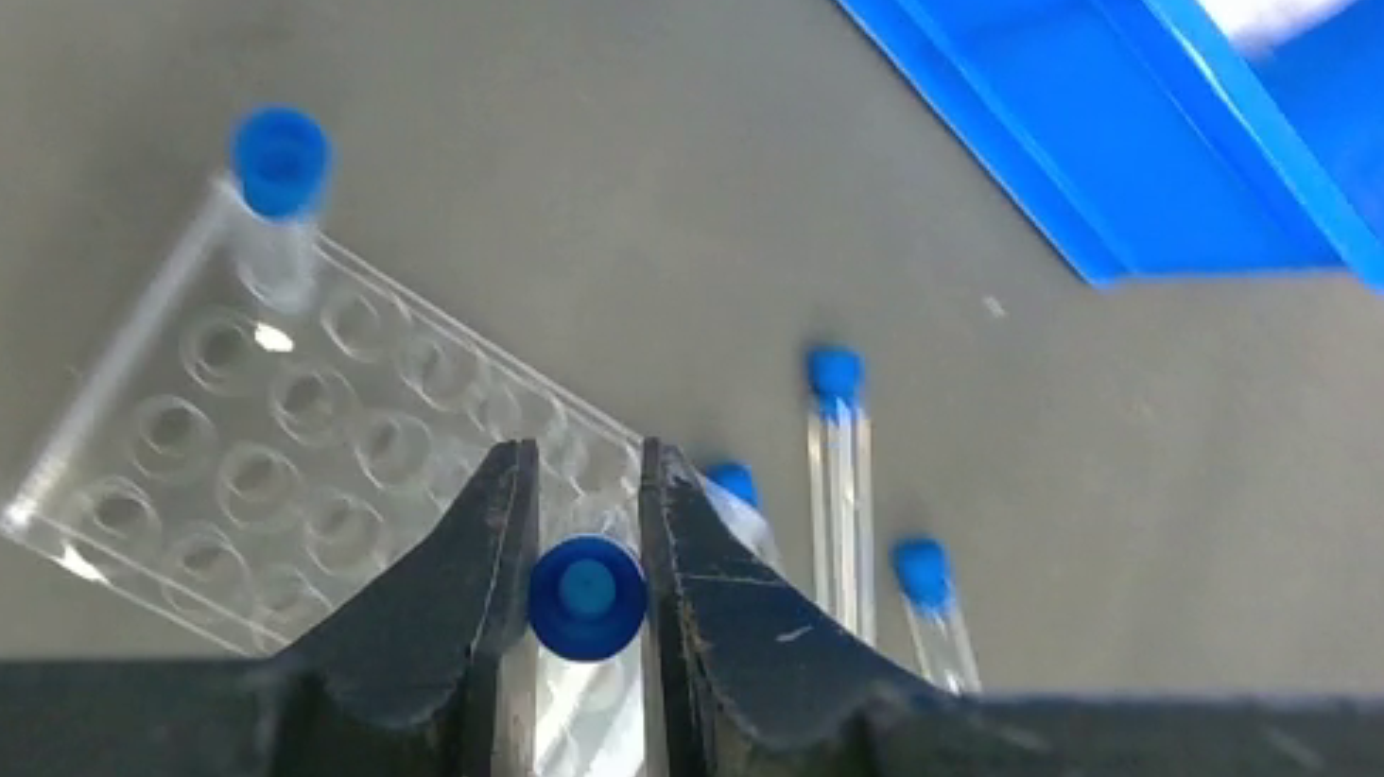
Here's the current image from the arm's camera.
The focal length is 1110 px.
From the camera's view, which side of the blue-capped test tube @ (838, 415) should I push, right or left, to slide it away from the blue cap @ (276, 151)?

left

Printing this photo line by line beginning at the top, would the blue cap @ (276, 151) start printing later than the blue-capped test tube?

no

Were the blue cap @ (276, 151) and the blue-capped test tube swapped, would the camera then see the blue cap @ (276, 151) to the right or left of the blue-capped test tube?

right

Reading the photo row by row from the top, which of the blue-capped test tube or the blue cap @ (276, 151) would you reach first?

the blue cap

